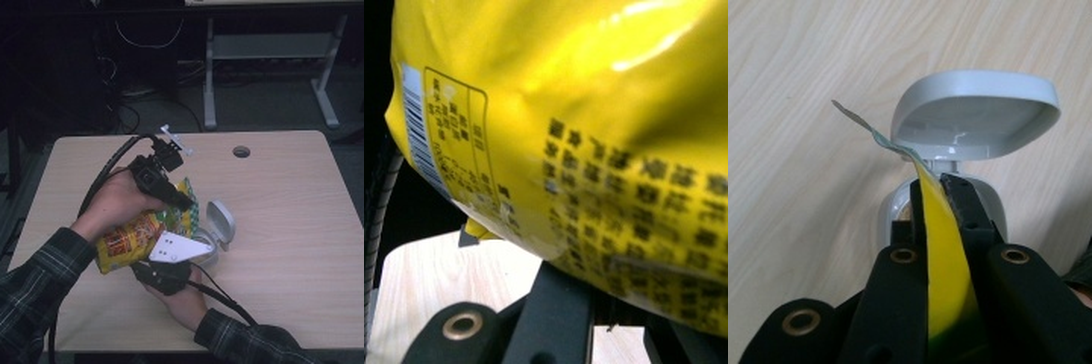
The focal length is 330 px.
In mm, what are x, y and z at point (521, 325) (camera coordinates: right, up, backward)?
(-5, -27, -62)

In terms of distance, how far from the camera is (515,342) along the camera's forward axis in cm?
5.8

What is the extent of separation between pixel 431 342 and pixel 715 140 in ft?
0.195

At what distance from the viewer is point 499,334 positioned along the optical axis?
0.065 meters

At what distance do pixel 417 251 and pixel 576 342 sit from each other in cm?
33.2

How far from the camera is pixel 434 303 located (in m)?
0.279

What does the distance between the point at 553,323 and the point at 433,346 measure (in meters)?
0.022

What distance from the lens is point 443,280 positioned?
1.009ft

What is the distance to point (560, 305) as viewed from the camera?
6.6 centimetres

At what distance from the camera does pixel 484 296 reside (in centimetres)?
28.0

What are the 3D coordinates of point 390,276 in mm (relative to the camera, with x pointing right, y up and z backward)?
(-145, -89, -320)

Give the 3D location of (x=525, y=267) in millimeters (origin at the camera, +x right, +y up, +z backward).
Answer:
(-18, -80, -309)

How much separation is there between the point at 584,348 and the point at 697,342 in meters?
0.020

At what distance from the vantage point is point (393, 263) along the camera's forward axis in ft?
1.115

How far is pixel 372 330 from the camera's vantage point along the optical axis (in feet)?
0.858

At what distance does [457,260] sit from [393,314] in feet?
0.247

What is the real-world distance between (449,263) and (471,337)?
0.284 meters

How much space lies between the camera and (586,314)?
63mm
